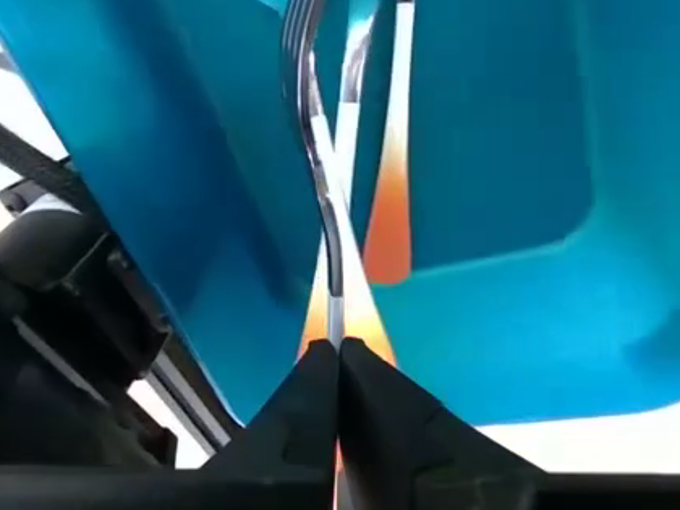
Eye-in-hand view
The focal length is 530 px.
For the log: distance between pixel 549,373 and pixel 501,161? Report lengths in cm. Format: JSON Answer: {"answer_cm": 6.7}
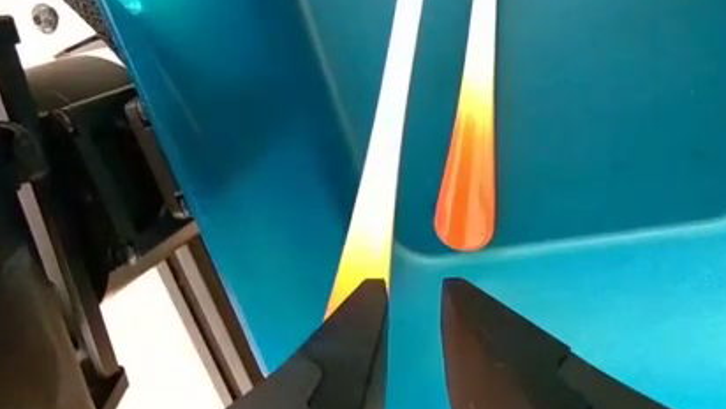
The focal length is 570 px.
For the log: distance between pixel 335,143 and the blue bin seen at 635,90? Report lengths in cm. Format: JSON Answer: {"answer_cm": 8.2}
